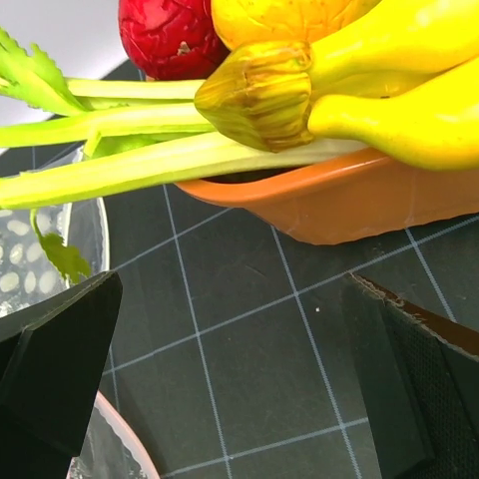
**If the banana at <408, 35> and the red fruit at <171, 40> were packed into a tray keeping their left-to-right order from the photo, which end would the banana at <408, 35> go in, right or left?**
right

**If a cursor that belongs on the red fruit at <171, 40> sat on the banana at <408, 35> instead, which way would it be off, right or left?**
right

